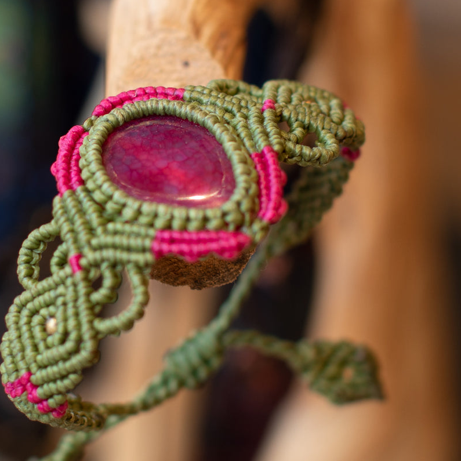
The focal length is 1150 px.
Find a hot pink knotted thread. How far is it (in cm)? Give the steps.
Location: (198, 244)
Edge pixels: (152, 244), (249, 242)
Apparent span = sqrt((249 - 152)^2 + (244 - 242)^2) = 97 px
Real span ≈ 1.4 cm
Depth = focal length * real span / apparent span = 1150 * 1.4 / 97 = 16.6 cm
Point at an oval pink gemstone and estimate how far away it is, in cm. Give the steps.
Location: (168, 163)
Edge pixels: (104, 144), (233, 181)
Apparent span = sqrt((233 - 104)^2 + (181 - 144)^2) = 134 px
Real span ≈ 2.1 cm
Depth = focal length * real span / apparent span = 1150 * 2.1 / 134 = 18.0 cm
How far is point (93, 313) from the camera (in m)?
0.170
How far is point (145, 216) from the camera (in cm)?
16.9
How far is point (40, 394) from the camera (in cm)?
17.2
